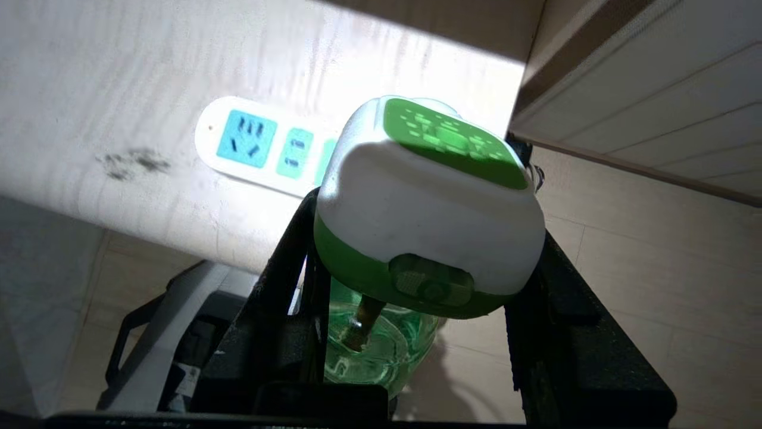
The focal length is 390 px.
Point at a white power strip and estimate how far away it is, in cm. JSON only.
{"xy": [263, 145], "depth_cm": 28.2}
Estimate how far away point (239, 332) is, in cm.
7.8
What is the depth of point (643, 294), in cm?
106.5
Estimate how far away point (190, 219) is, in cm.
28.2
